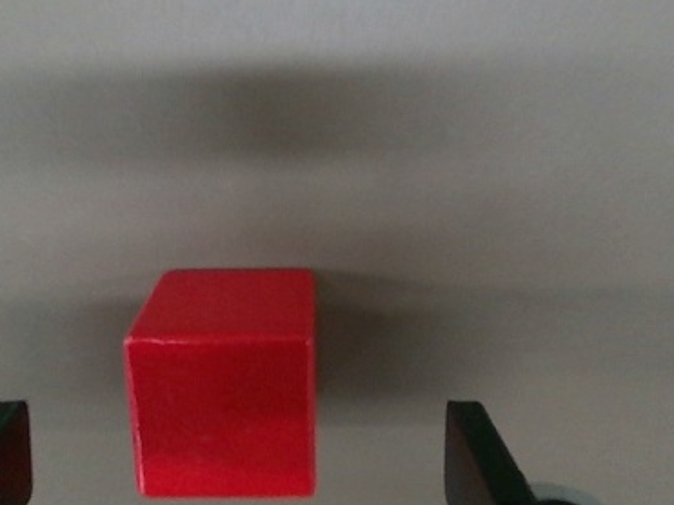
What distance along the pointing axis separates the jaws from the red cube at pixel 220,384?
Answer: 1.1 centimetres
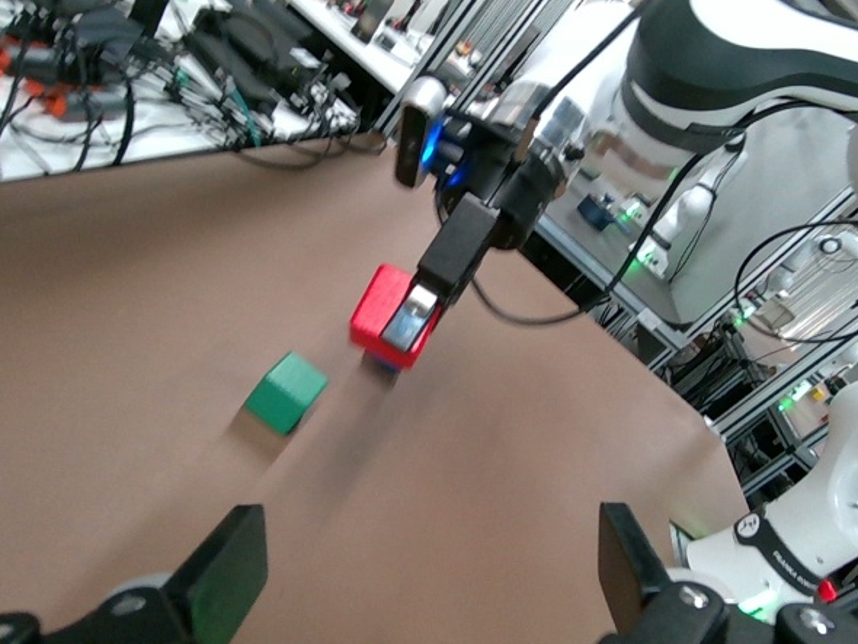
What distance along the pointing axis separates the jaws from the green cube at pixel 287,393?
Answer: 35.4 centimetres
